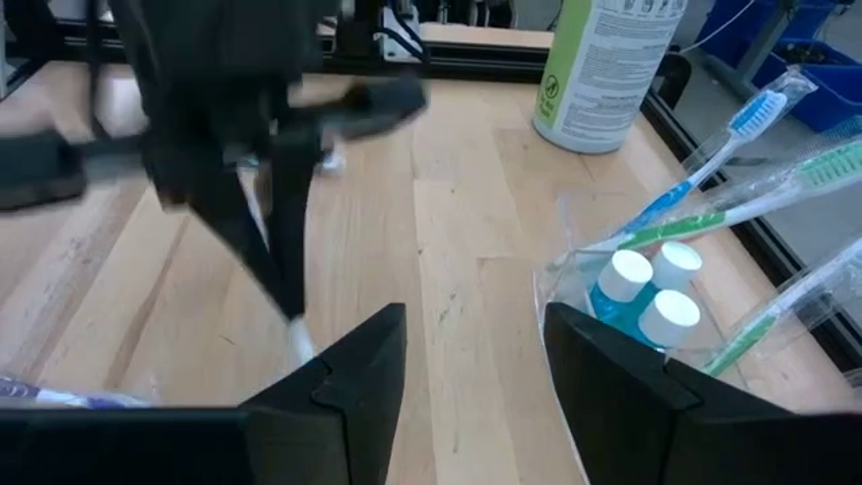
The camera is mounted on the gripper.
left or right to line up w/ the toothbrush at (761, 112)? Confirmed: right.
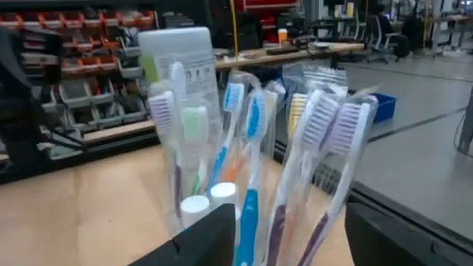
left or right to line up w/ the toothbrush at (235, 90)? Confirmed: left.
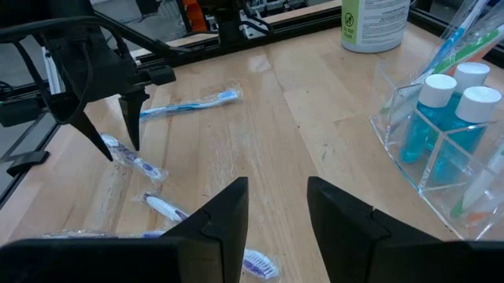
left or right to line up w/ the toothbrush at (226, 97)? Confirmed: left.
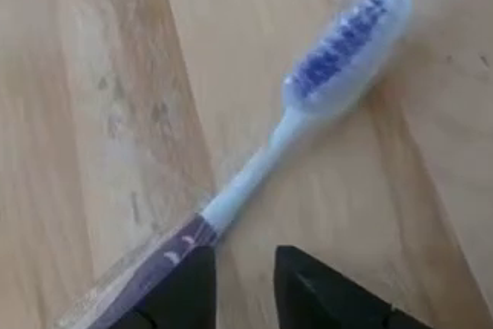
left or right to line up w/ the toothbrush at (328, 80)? Confirmed: right.
